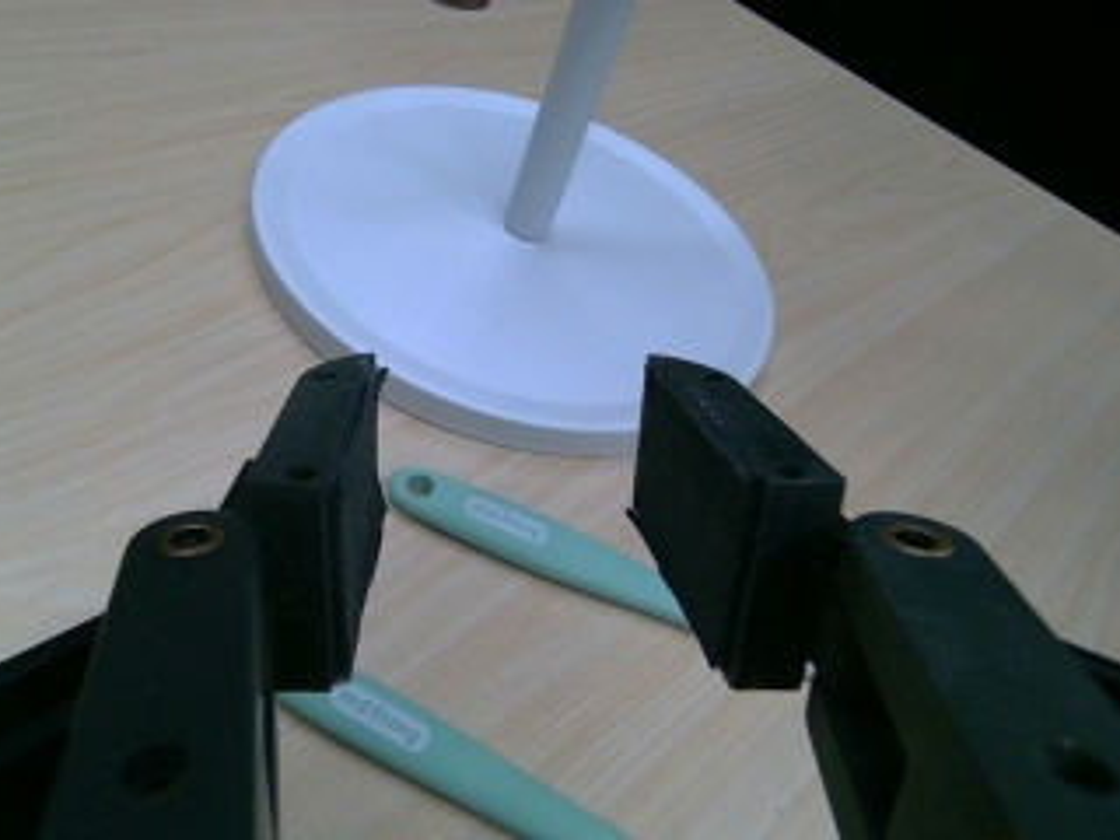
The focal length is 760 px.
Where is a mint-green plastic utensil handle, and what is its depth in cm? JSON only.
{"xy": [362, 712], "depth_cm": 17.1}
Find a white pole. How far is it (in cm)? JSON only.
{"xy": [537, 208], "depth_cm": 28.8}
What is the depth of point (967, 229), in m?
0.420
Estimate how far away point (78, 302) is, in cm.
23.8
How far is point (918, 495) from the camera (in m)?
0.271
